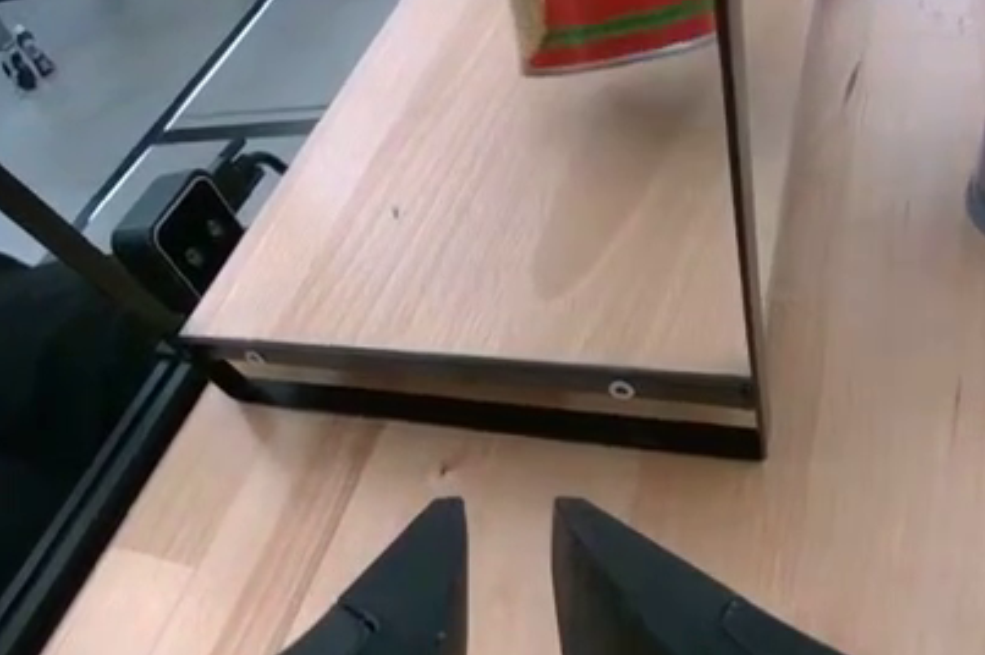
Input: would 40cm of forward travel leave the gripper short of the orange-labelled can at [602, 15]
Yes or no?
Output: No
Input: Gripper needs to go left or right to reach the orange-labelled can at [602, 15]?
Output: right
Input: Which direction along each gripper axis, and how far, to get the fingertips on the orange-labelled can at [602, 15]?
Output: 4.1cm to the right; 8.5cm up; 19.3cm forward
